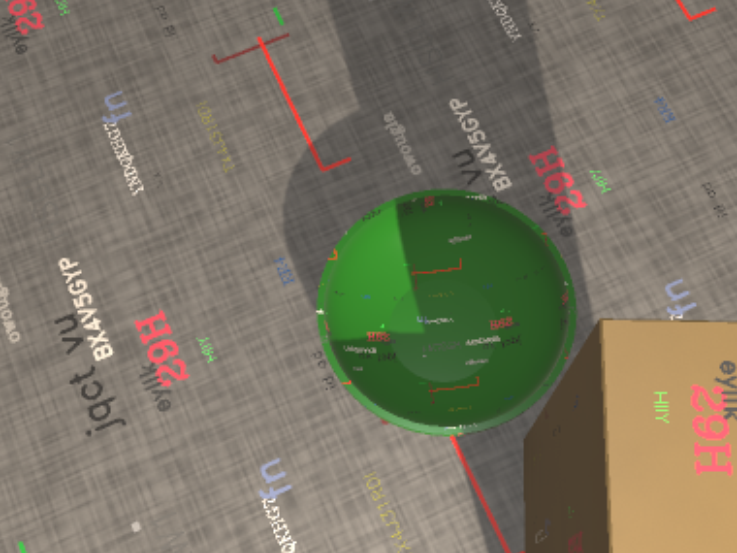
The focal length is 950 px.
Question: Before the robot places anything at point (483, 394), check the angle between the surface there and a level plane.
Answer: Roughly 32 deg.

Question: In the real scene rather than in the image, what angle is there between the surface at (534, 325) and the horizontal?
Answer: Roughly 36 deg.

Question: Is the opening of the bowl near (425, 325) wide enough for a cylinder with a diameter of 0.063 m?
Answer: Yes.

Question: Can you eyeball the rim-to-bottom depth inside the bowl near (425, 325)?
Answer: Roughly 0.035 m.

